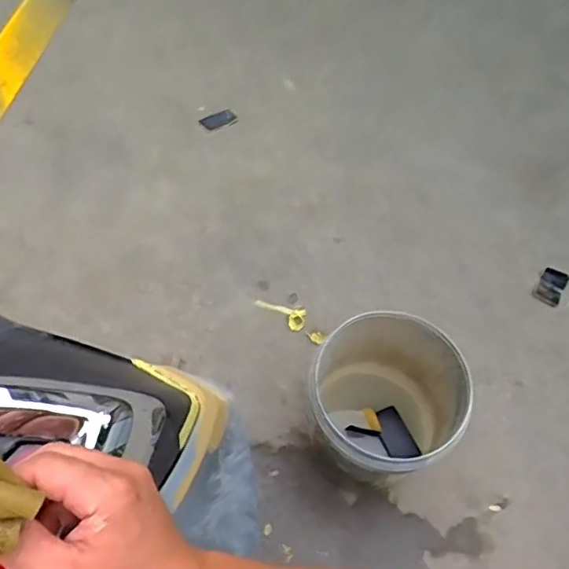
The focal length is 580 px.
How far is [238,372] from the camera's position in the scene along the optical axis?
4.535 feet

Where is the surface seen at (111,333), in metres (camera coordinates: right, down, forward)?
(-0.386, 0.110, 1.286)

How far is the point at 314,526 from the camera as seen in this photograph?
1.283 m

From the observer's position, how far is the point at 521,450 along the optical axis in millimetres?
1434

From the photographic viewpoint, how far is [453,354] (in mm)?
1131

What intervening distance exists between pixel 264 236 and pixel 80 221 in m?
0.529

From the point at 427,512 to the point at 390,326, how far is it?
0.443 meters

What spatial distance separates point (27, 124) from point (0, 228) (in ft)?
1.000

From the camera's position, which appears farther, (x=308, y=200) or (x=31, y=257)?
(x=308, y=200)

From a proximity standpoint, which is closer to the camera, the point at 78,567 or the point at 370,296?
the point at 78,567

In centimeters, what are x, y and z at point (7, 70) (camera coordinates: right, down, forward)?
(-27.4, -21.2, 56.9)

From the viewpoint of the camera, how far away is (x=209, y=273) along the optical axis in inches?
59.37

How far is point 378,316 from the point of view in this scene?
3.900 feet

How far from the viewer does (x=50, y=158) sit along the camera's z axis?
65.20 inches

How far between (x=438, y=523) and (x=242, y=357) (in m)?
0.584

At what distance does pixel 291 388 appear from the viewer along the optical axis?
1408 mm

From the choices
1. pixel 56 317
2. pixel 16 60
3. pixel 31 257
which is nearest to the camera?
pixel 16 60

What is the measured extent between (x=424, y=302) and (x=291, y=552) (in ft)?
2.286

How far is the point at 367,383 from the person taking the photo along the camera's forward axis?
137.0cm

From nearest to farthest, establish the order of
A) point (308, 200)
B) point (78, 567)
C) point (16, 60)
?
point (78, 567) → point (16, 60) → point (308, 200)

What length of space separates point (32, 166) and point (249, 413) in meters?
0.928

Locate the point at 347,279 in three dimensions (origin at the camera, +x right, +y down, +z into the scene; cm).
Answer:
(18.1, -1.5, 164.6)

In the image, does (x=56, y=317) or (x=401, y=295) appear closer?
(x=56, y=317)
